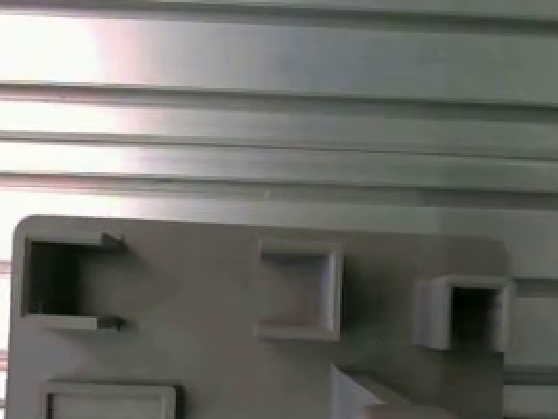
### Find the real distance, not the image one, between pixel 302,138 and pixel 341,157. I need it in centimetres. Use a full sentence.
The vector from pixel 302,138 to pixel 341,157 has a length of 1.9 cm.

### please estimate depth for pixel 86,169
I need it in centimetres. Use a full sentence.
The depth at pixel 86,169 is 34.2 cm.

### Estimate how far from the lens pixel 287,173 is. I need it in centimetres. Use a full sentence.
The estimated depth of pixel 287,173 from the camera is 34.3 cm.

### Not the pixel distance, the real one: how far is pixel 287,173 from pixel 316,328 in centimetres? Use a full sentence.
The straight-line distance between pixel 287,173 and pixel 316,328 is 8.0 cm.

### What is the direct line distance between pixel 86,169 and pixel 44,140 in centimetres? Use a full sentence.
Going straight from pixel 86,169 to pixel 44,140 covers 2.3 cm.

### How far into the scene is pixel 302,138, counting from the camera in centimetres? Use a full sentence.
The camera is separated from pixel 302,138 by 34.5 cm.

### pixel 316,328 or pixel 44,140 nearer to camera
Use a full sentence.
Of the two, pixel 316,328 and pixel 44,140, the one nearest the camera is pixel 316,328.

